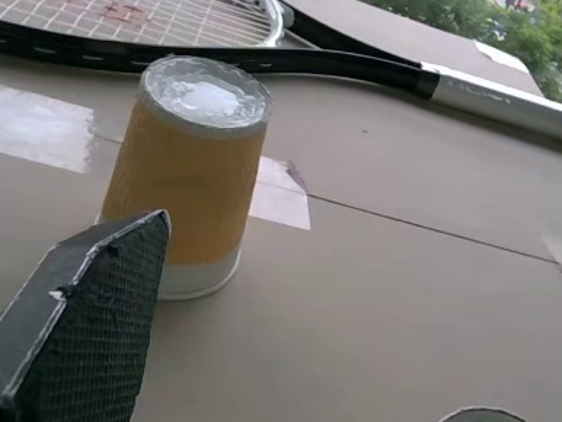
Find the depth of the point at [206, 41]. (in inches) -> 16.5 in
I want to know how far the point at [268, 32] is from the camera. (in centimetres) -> 45.8 cm
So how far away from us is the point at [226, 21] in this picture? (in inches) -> 17.9 in
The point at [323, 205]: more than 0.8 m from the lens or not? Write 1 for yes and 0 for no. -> 0
